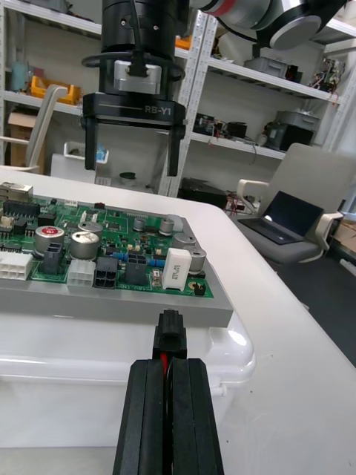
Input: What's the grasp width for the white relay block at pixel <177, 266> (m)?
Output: around 0.015 meters
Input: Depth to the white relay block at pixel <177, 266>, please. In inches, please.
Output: around 7.0 inches
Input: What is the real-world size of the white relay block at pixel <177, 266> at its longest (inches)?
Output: around 1.0 inches
